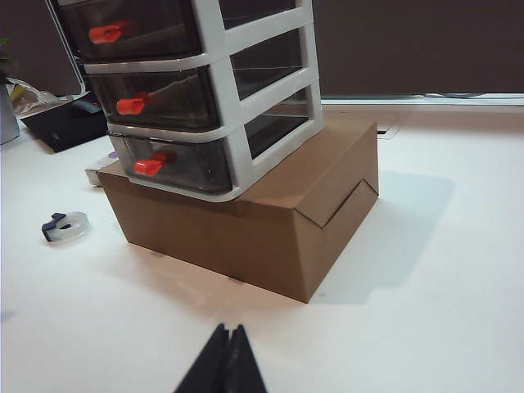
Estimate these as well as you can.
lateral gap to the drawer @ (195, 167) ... left: 5.0cm
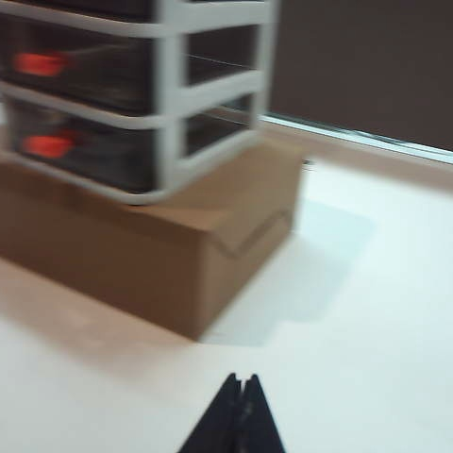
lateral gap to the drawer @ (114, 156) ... left: 9.4cm
